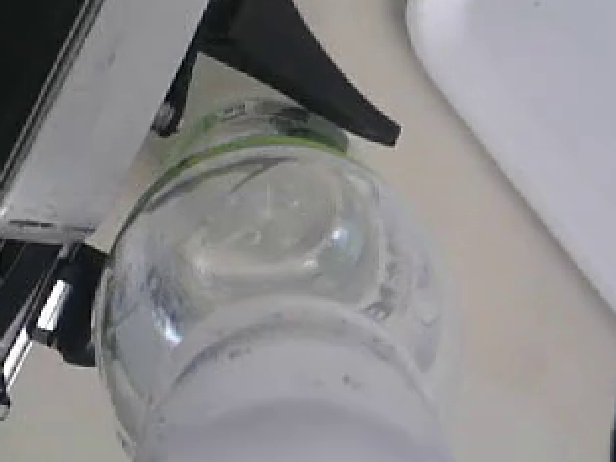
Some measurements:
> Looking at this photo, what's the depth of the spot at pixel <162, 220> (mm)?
188 millimeters
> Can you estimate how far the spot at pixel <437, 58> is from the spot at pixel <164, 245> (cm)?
17.7 centimeters
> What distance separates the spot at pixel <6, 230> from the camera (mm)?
173 millimeters
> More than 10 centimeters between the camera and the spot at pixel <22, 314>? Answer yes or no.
Yes
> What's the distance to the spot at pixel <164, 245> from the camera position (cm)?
18.4 centimeters
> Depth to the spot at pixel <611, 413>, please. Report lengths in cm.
32.0 centimeters
